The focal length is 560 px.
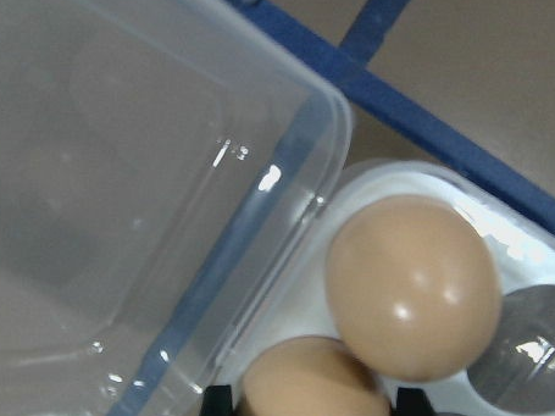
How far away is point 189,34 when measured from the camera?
16.3 centimetres

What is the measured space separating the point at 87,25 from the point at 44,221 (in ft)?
0.20

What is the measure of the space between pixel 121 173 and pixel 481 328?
0.11 meters

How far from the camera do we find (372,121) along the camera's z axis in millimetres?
170

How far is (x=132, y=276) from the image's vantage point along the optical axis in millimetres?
177

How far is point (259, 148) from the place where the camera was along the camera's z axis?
170 mm

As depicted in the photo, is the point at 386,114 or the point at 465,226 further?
the point at 386,114

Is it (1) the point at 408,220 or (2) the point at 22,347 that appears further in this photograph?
(2) the point at 22,347

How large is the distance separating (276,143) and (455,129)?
0.175 feet

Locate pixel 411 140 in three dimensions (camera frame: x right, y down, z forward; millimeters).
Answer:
(40, -20, 171)

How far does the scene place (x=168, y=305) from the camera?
180mm

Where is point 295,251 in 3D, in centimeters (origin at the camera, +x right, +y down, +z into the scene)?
(0.5, 1.1, 14.3)

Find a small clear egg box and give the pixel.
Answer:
(548, 347)

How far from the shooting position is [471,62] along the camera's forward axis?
16.7 cm

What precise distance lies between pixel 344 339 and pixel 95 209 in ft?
0.29

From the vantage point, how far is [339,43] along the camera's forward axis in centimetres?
16.5

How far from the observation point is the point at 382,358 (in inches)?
5.00
